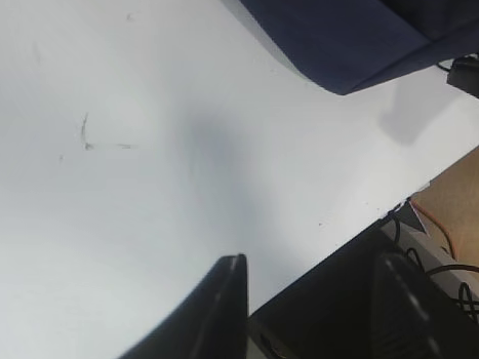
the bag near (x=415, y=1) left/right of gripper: right
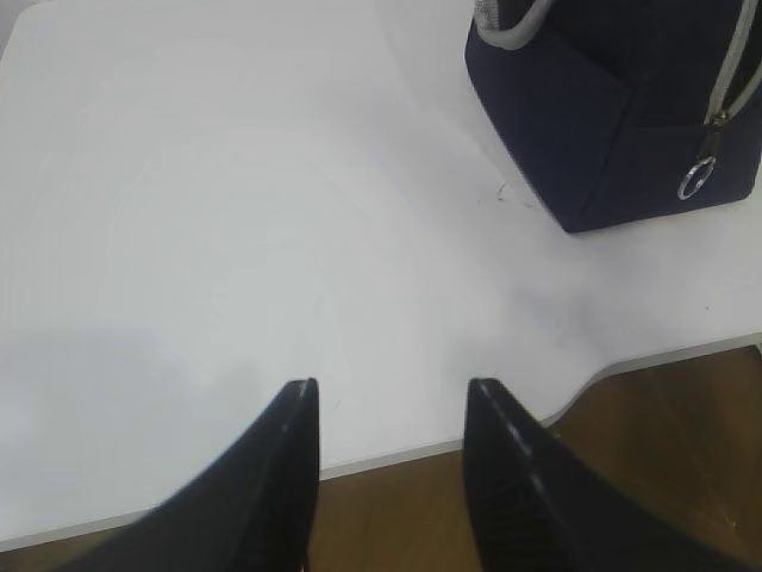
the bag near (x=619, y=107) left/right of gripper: right
